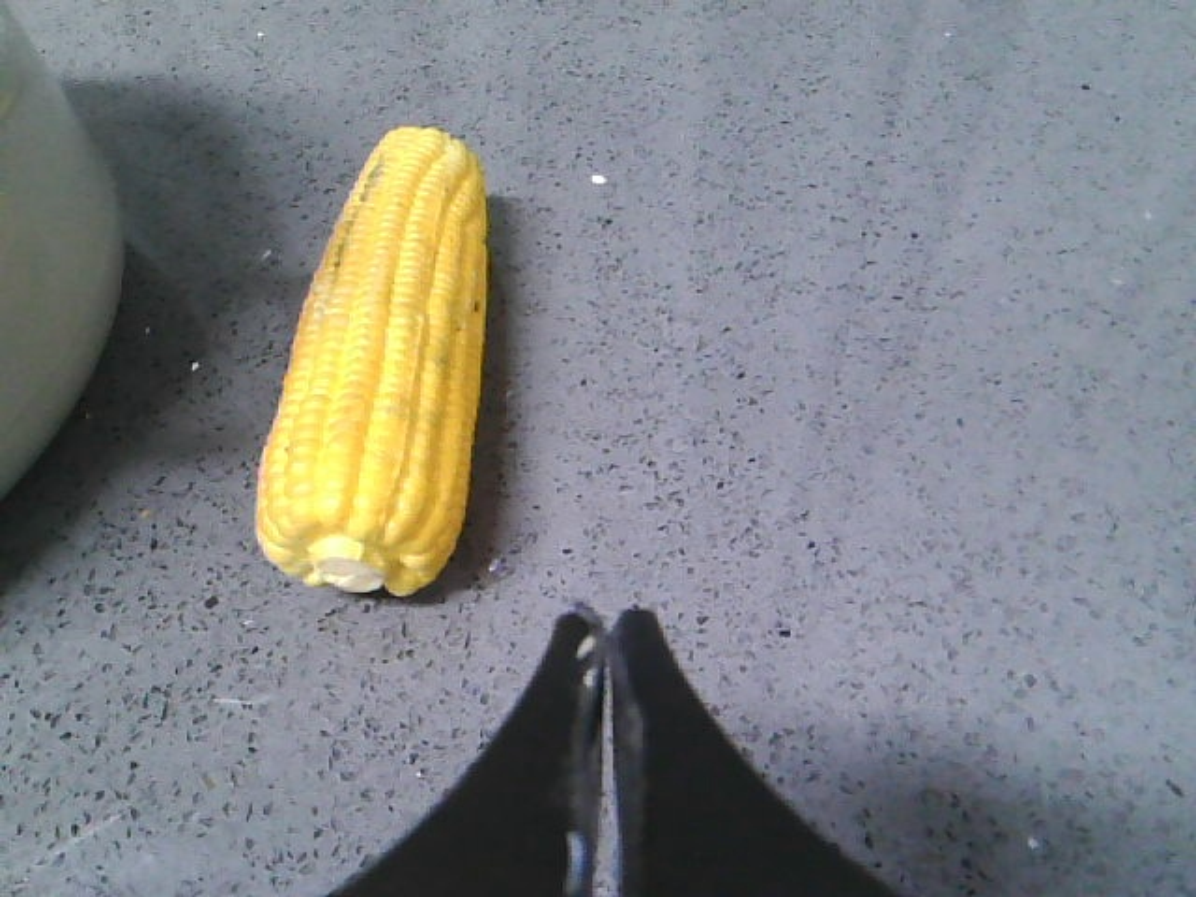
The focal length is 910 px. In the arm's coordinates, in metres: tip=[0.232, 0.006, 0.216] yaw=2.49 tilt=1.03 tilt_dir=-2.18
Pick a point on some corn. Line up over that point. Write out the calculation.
Corn: at (363, 477)
Where the gripper would land: (645, 876)
Offset right in the picture ≈ -0.058 m
Offset up in the picture ≈ 0.075 m
Picture right, in the arm's axes = (cos(yaw), sin(yaw)) = (cos(2.49), sin(2.49)) = (-0.795, 0.606)
Picture up, in the arm's axes = (-sin(yaw), cos(yaw)) = (-0.606, -0.795)
Move = offset right × picture right + offset up × picture up = -0.058 × (-0.795, 0.606) + 0.075 × (-0.606, -0.795) = (0.001, -0.095) m
Target = tip + move = (0.232, 0.006) + (0.001, -0.095) = (0.233, -0.089) m
Length of the move = √(0.001² + (-0.095)²) = 0.095 m
Lined up before moving (within 0.02 m)? 0.095 ≥ 0.02, so no
